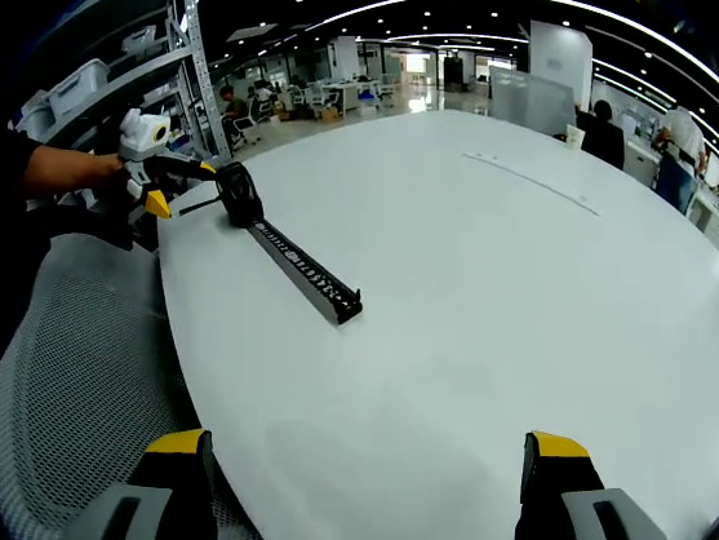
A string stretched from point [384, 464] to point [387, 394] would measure 4.8 centimeters.
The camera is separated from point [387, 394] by 16.9 centimeters.
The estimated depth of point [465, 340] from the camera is 19.2 centimeters.
